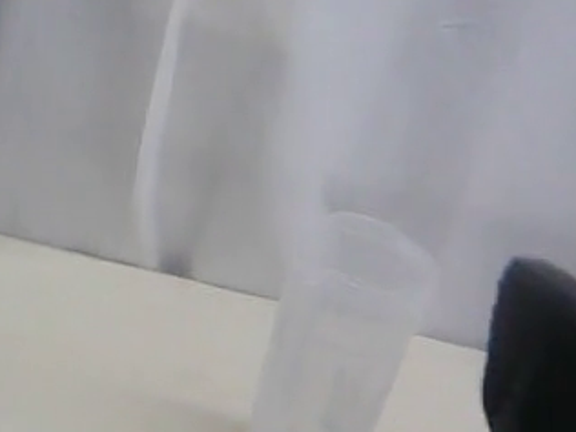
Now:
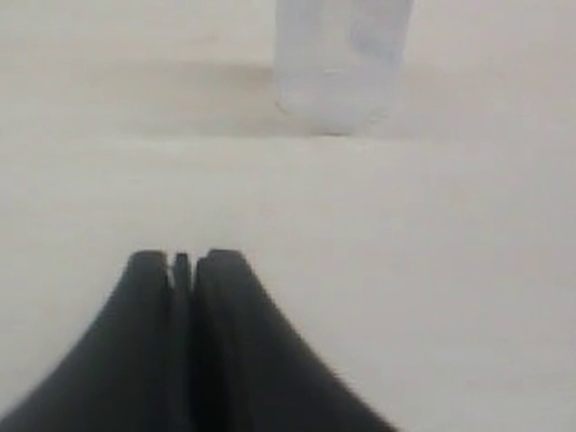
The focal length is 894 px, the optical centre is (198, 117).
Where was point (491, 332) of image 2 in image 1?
out of view
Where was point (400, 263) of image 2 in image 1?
out of view
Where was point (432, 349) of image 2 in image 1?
out of view
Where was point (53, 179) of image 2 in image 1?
out of view
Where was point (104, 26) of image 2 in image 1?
[102, 337]
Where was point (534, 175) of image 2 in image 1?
out of view
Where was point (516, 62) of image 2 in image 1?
out of view
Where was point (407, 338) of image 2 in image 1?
out of view
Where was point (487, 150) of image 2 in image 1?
out of view
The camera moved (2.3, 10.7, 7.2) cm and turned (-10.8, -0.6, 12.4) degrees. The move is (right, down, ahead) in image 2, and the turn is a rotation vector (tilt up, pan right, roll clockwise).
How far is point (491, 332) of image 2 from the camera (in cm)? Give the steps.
In image 1: out of view, so can't triangulate
Estimated depth ≈ 37.1 cm
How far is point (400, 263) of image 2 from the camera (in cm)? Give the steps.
In image 1: out of view, so can't triangulate
Estimated depth ≈ 40.6 cm
